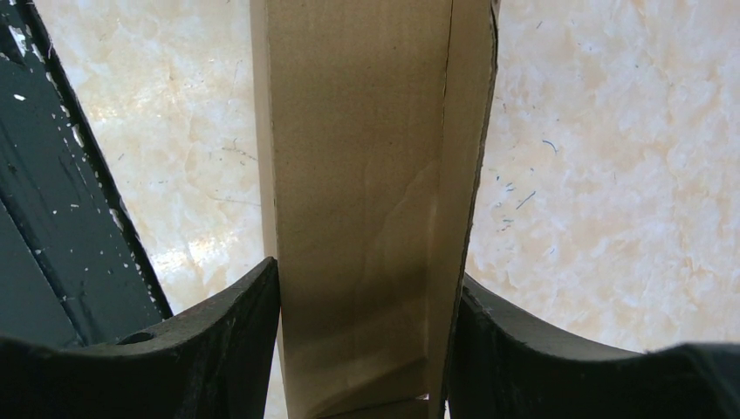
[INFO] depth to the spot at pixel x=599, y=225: 15.1 in.
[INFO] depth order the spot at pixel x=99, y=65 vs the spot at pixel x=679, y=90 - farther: The spot at pixel x=679, y=90.
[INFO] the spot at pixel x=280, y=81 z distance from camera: 4.6 in.
